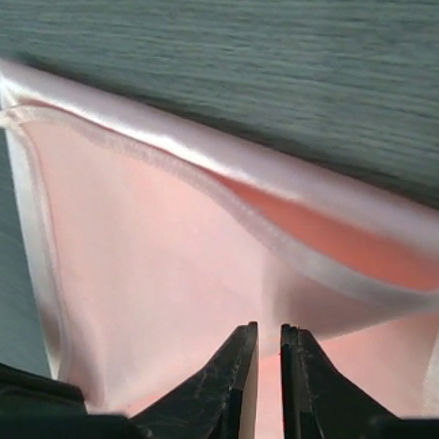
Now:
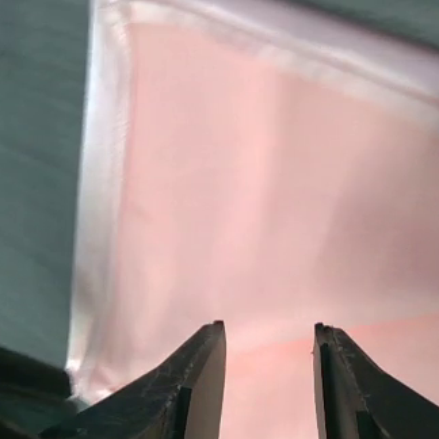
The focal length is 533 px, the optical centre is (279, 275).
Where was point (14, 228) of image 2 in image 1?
[0, 289]
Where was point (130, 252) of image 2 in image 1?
[72, 306]
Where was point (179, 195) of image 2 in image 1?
[89, 258]
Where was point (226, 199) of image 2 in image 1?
[118, 260]
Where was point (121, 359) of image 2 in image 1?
[88, 395]
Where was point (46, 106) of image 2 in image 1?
out of view
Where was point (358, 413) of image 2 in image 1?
on the gripper
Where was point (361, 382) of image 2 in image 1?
on the gripper
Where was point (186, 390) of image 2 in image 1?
on the gripper
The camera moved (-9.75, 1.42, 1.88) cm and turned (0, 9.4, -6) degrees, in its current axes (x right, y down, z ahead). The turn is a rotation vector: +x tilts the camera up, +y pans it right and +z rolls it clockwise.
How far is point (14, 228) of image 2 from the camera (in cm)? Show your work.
Same point in image 1: (0, 289)
Lens distortion: small
Corrected for the turn = (0, 289) rotated by (0, -9.4, 6) degrees = (-123, 253)
Shift in x = -123 - 14 = -137 px
Pixels from centre = -123 - 279 = -402 px
Depth = (focal length * move right - pixels from centre * move ahead) / shift = (533 * (-9.75) - (-402) * 1.88) / (-137) = (-5196.75 - (-755.76)) / (-137) = -4440.99 / (-137) = 32.4 cm
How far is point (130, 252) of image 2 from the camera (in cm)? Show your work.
Same point in image 1: (72, 306)
Lens distortion: small
Corrected for the turn = (72, 306) rotated by (0, -9.4, 6) degrees = (-39, 280)
Shift in x = -39 - 130 = -169 px
Pixels from centre = -39 - 279 = -318 px
Depth = (focal length * move right - pixels from centre * move ahead) / shift = (533 * (-9.75) - (-318) * 1.88) / (-169) = (-5196.75 - (-597.84)) / (-169) = -4598.91 / (-169) = 27.2 cm
